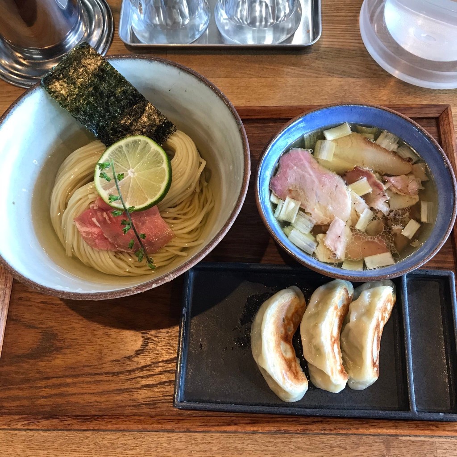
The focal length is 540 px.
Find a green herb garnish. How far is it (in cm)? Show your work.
Position in the image: (127, 212)
Opposite edges: (103, 162), (151, 268)
Size in pixels = sqrt((151 - 103)**2 + (268 - 162)**2) = 116 px
Physical size ~ 8.2 cm
Depth = focal length * physical size / size in pixels = 540 * 8.2 / 116 = 38.2 cm
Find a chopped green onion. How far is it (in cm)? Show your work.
Position in the image: (379, 260)
Opposite edges: (365, 263), (393, 258)
Size in pixels = sqrt((393 - 365)**2 + (263 - 258)**2) = 28 px
Physical size ~ 2.1 cm
Depth = focal length * physical size / size in pixels = 540 * 2.1 / 28 = 40.5 cm
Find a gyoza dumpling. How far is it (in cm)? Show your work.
Position in the image: (280, 343)
Opposite edges: (277, 292), (284, 400)
Size in pixels = sqrt((284 - 277)**2 + (400 - 292)**2) = 108 px
Physical size ~ 7.6 cm
Depth = focal length * physical size / size in pixels = 540 * 7.6 / 108 = 38.0 cm
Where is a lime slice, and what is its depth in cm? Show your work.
Position in the image: (135, 172)
Opposite edges: (95, 187), (169, 160)
Size in pixels = sqrt((169 - 95)**2 + (187 - 160)**2) = 79 px
Physical size ~ 5.6 cm
Depth = focal length * physical size / size in pixels = 540 * 5.6 / 79 = 38.3 cm
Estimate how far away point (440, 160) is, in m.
0.389
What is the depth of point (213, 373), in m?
0.383
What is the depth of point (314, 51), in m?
0.478
